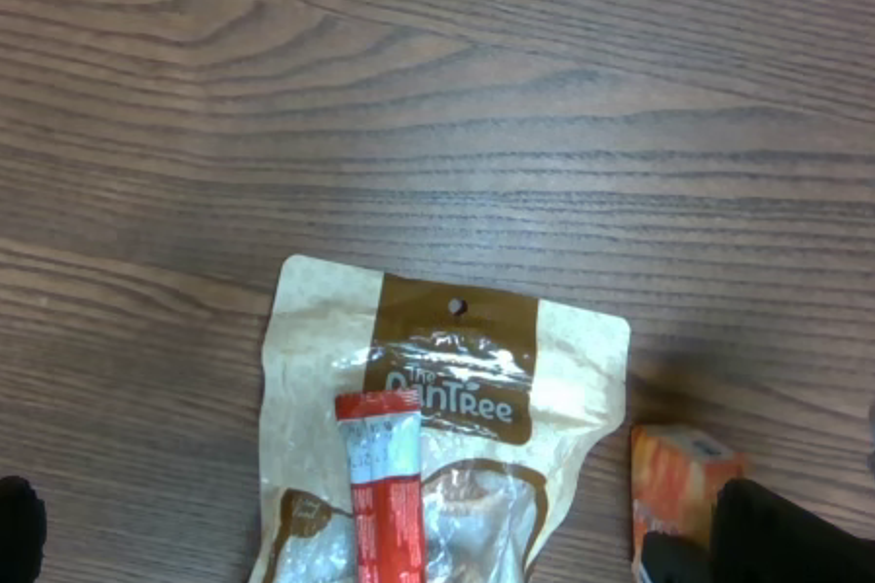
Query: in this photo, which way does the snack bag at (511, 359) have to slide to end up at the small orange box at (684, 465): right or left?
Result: Right
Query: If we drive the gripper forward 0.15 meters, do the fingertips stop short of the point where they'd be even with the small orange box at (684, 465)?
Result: No
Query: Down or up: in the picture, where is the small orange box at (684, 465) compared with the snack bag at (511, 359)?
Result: Down
